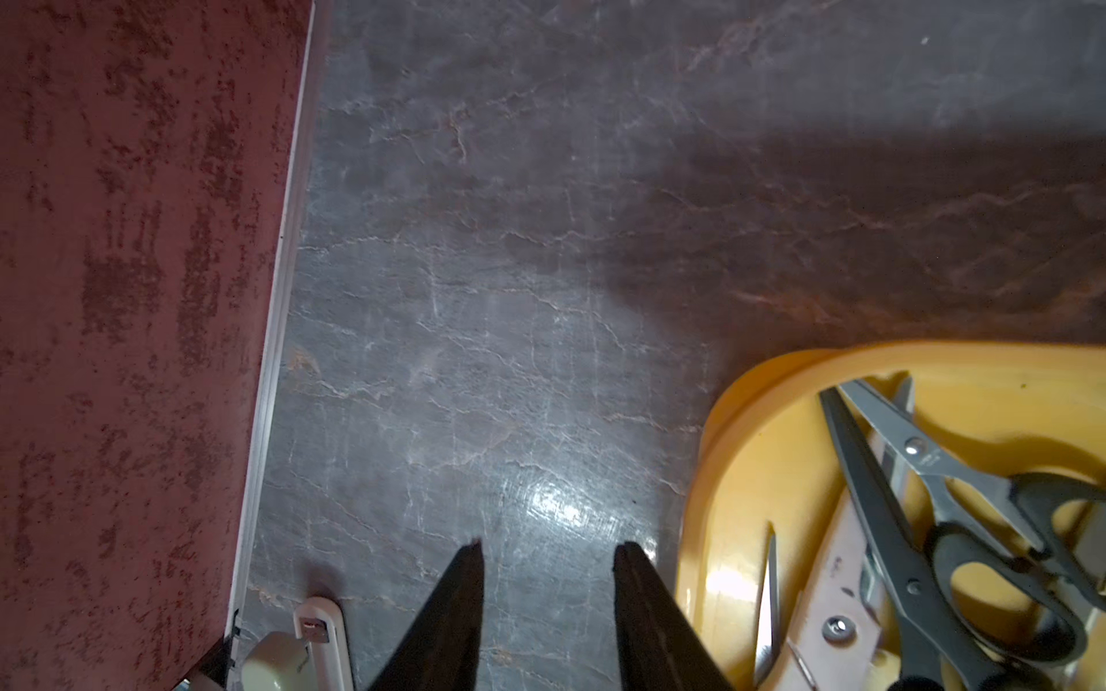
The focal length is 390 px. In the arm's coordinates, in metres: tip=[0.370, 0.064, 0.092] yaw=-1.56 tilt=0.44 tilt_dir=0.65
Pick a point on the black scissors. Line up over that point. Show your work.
Black scissors: at (935, 629)
Spot straight below the gripper: (597, 441)
Gap right in the picture ≈ 0.117 m
Gap up in the picture ≈ -0.043 m
Picture right, in the arm's axes = (cos(yaw), sin(yaw)) = (cos(-1.56), sin(-1.56)) = (0.011, -1.000)
Picture up, in the arm's axes = (-sin(yaw), cos(yaw)) = (1.000, 0.011)
Move = gap right * picture right + gap up * picture up = 0.117 * (0.011, -1.000) + (-0.043) * (1.000, 0.011) = (-0.042, -0.117) m
Target = tip + move = (0.370, 0.064) + (-0.042, -0.117) = (0.328, -0.053) m
Length of the move = sqrt((-0.042)^2 + (-0.117)^2) = 0.124 m
Lined up already (within 0.02 m)? 0.124 >= 0.02, so no
